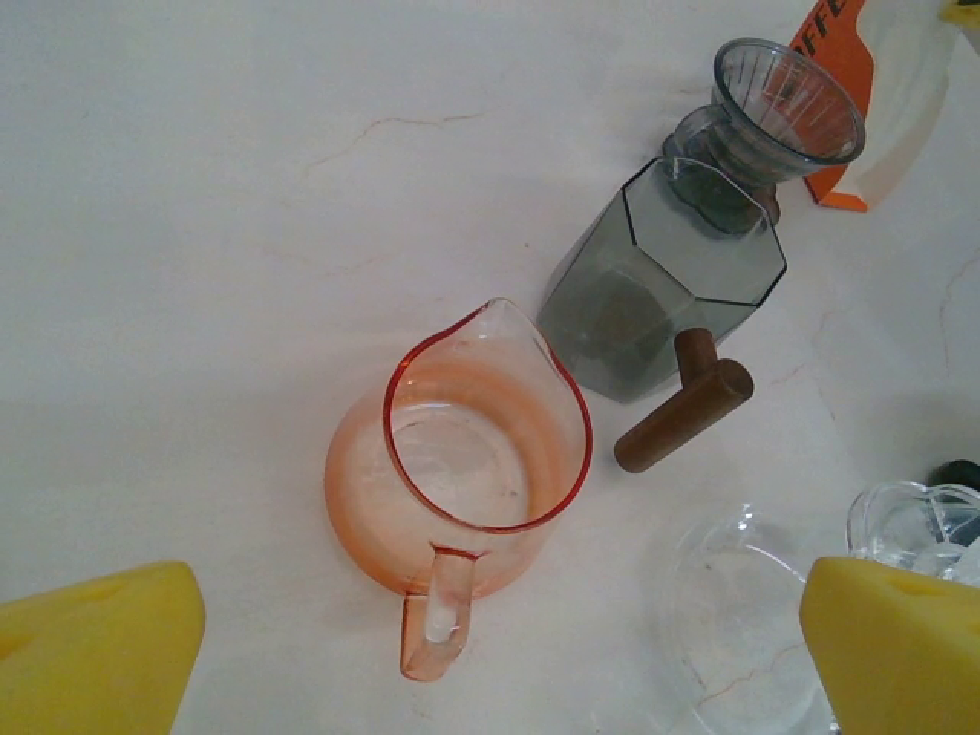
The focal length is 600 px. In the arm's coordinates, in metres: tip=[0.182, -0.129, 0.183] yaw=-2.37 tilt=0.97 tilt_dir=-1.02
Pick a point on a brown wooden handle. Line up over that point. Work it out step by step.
Brown wooden handle: at (685, 417)
Spot straight below the gripper: (368, 650)
Offset right in the image ≈ 0.115 m
Offset up in the image ≈ 0.086 m
Image right, in the arm's axes = (cos(yaw), sin(yaw)) = (cos(-2.37), sin(-2.37)) = (-0.717, -0.697)
Image up, in the arm's axes = (-sin(yaw), cos(yaw)) = (0.697, -0.717)
Move = offset right × image right + offset up × image up = 0.115 × (-0.717, -0.697) + 0.086 × (0.697, -0.717) = (-0.023, -0.142) m
New position = tip + move = (0.182, -0.129) + (-0.023, -0.142) = (0.159, -0.271) m
Distance to move = √((-0.023)² + (-0.142)²) = 0.144 m
Lined up already (within 0.02 m)? 0.144 ≥ 0.02, so no
